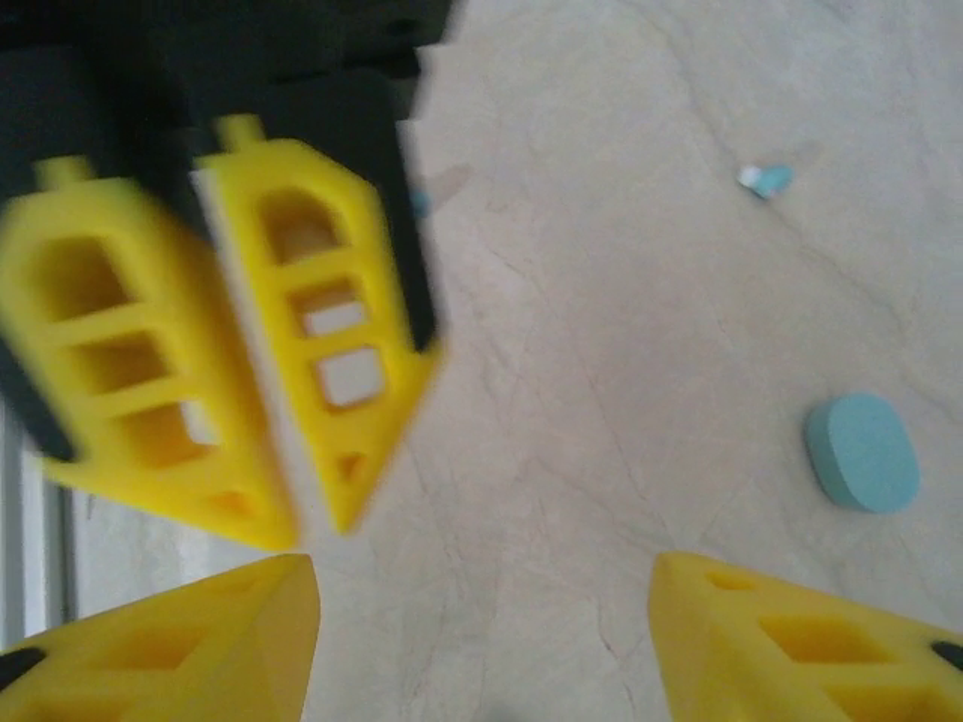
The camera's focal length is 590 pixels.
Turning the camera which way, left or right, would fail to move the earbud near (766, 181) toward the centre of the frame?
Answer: left
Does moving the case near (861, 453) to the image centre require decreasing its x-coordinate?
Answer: yes
